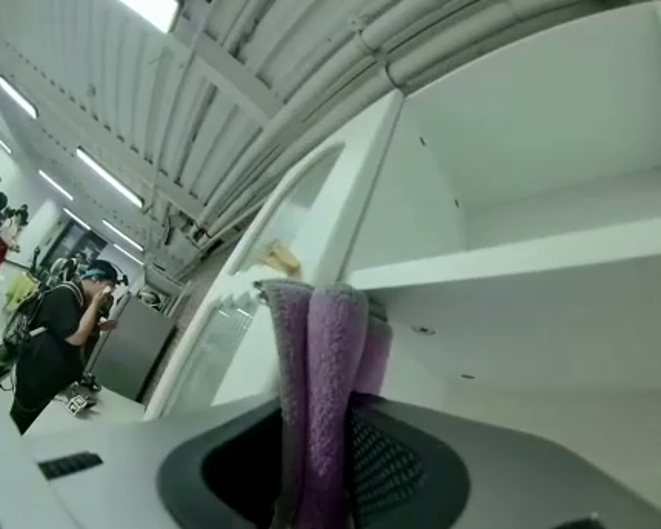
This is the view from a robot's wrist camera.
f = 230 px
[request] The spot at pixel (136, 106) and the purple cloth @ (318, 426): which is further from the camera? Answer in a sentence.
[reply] The spot at pixel (136, 106) is further away.
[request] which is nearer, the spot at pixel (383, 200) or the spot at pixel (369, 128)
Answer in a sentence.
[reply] The nearer one is the spot at pixel (383, 200).
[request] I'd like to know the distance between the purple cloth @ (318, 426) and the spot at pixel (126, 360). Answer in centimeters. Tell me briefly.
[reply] Straight line: 252.0 centimeters.
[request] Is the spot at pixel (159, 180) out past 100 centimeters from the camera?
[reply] yes
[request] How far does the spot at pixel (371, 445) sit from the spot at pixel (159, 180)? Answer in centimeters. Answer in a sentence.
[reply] I'd say 337.2 centimeters.
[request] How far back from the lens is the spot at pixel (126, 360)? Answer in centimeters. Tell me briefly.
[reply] 157.8 centimeters or so.
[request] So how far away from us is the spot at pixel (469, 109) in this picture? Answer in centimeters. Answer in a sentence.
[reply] That's 27.7 centimeters.
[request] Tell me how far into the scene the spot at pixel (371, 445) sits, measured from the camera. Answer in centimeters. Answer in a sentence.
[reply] I'd say 7.1 centimeters.
